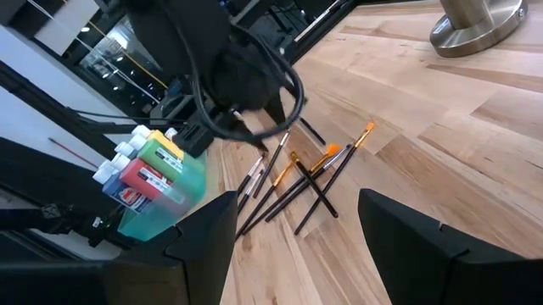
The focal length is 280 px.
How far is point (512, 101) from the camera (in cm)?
25.1
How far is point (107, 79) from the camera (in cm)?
341.4
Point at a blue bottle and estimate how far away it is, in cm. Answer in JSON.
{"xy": [117, 190], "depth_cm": 51.9}
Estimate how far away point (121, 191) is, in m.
0.52
